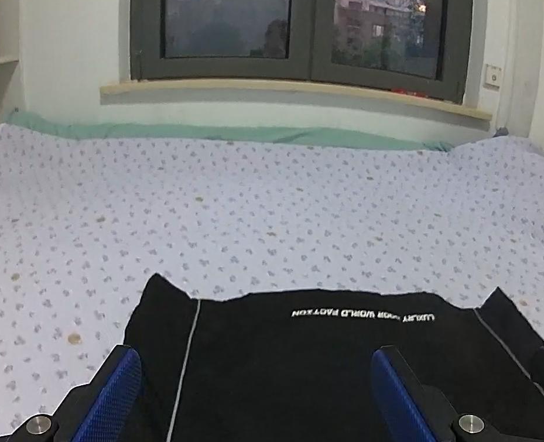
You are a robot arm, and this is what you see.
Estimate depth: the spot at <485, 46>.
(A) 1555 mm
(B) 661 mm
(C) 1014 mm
(C)
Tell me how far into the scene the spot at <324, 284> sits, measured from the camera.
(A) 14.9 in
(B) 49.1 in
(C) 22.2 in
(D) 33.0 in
(C)
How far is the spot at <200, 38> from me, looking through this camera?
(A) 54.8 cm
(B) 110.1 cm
(B)
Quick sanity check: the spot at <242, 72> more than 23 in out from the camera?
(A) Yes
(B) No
(A)
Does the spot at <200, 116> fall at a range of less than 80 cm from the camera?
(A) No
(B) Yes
(A)
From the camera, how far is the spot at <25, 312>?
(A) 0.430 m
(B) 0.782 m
(A)
